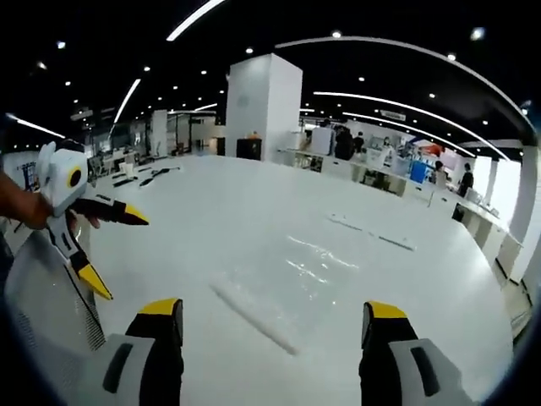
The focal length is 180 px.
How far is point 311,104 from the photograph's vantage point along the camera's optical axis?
4.806 m

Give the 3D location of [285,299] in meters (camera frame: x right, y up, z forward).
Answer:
(0.021, -0.120, 0.243)

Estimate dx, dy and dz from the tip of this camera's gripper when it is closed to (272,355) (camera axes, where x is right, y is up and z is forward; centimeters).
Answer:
(-1.0, -10.3, 3.2)

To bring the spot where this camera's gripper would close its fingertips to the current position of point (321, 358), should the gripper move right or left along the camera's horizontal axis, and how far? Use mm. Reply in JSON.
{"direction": "right", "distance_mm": 48}

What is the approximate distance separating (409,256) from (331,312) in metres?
0.290

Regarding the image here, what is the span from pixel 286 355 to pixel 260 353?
0.029m

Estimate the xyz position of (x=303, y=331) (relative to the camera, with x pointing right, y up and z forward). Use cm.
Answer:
(4.1, -14.5, 19.3)

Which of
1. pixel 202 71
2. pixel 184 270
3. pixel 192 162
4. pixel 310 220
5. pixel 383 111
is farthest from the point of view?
pixel 383 111

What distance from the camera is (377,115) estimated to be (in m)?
4.310

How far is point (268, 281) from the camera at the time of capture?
0.898 ft

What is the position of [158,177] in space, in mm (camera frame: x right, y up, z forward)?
(-619, 222, 823)

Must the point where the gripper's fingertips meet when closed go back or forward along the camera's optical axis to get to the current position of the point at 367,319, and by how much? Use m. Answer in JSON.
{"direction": "back", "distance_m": 0.049}

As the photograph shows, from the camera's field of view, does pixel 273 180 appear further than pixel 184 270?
Yes

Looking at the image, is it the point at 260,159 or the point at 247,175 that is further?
the point at 260,159

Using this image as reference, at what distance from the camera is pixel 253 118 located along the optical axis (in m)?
2.430

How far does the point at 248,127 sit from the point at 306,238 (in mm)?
2619

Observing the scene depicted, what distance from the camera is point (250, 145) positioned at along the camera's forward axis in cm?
243.5

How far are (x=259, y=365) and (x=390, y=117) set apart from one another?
255.68 inches

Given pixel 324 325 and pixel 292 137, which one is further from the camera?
pixel 292 137

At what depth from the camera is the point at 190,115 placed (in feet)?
16.532

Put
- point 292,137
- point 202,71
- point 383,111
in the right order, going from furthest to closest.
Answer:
point 383,111 > point 202,71 > point 292,137

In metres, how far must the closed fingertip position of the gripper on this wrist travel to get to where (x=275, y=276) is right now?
0.162

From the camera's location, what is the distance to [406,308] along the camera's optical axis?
0.682ft

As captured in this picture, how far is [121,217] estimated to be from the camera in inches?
7.31

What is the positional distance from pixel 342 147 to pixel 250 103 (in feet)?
5.095

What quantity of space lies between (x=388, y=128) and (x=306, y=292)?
21.960ft

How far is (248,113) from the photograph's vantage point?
244.4cm
